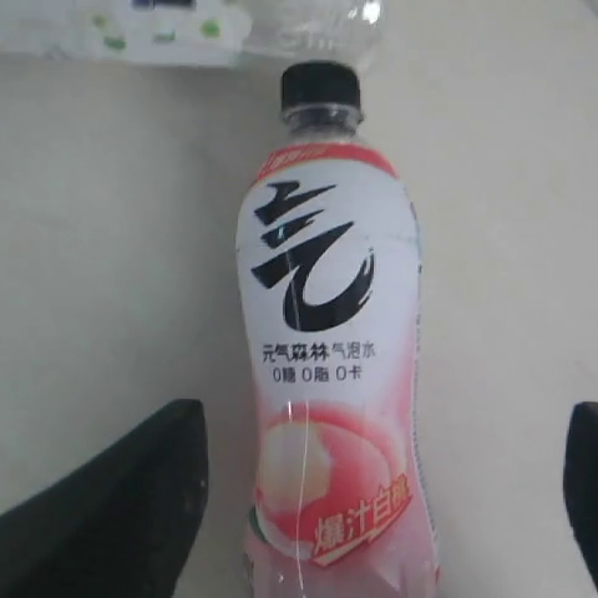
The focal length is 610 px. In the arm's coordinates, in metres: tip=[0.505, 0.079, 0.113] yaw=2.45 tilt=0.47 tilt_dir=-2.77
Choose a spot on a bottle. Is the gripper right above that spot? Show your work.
Bottle: pixel (341, 528)
Going straight down, the gripper lands at: (328, 394)
Gap right in the image ≈ 0.004 m
Gap up in the image ≈ -0.039 m
Image right, in the arm's axes = (cos(yaw), sin(yaw)) = (cos(2.45), sin(2.45)) = (-0.770, 0.638)
Image up, in the arm's axes = (-sin(yaw), cos(yaw)) = (-0.638, -0.770)
Move = gap right * image right + gap up * image up = 0.004 * (-0.770, 0.638) + (-0.039) * (-0.638, -0.770) = (0.022, 0.033) m
Target = tip + move = (0.505, 0.079) + (0.022, 0.033) = (0.527, 0.112) m
Distance to move = sqrt(0.022^2 + 0.033^2) = 0.040 m
Lined up (within 0.02 m)? 0.040 >= 0.02, so no
